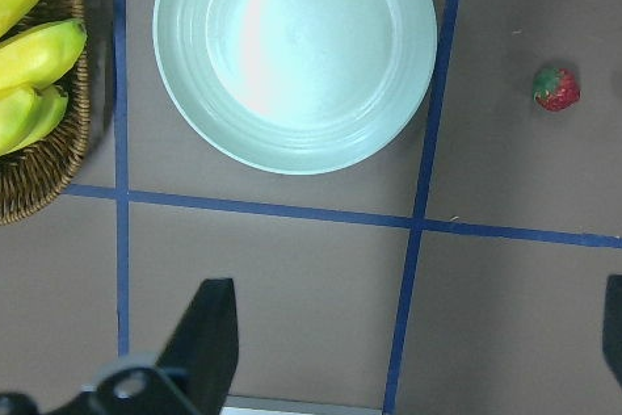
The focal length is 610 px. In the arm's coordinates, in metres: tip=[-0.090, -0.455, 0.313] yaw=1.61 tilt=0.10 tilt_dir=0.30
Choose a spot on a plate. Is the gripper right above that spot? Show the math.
Plate: at (295, 26)
Going straight down, the gripper lands at: (388, 69)
Gap right in the picture ≈ -0.066 m
Gap up in the picture ≈ 0.032 m
Picture right, in the arm's axes = (cos(yaw), sin(yaw)) = (cos(1.61), sin(1.61)) = (-0.039, 0.999)
Picture up, in the arm's axes = (-sin(yaw), cos(yaw)) = (-0.999, -0.039)
Move = gap right × picture right + gap up × picture up = -0.066 × (-0.039, 0.999) + 0.032 × (-0.999, -0.039) = (-0.029, -0.067) m
Goal = tip + move = (-0.090, -0.455) + (-0.029, -0.067) = (-0.119, -0.522) m
Distance to move = √((-0.029)² + (-0.067)²) = 0.073 m
Lined up (within 0.02 m)? 0.073 ≥ 0.02, so no
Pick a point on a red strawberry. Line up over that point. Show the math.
Red strawberry: at (555, 88)
Going straight down, the gripper lands at: (388, 69)
Gap right in the picture ≈ 0.119 m
Gap up in the picture ≈ -0.013 m
Picture right, in the arm's axes = (cos(yaw), sin(yaw)) = (cos(1.61), sin(1.61)) = (-0.039, 0.999)
Picture up, in the arm's axes = (-sin(yaw), cos(yaw)) = (-0.999, -0.039)
Move = gap right × picture right + gap up × picture up = 0.119 × (-0.039, 0.999) + (-0.013) × (-0.999, -0.039) = (0.008, 0.119) m
Goal = tip + move = (-0.090, -0.455) + (0.008, 0.119) = (-0.082, -0.336) m
Distance to move = √(0.008² + 0.119²) = 0.119 m
Lined up before the move (within 0.02 m)? 0.119 ≥ 0.02, so no
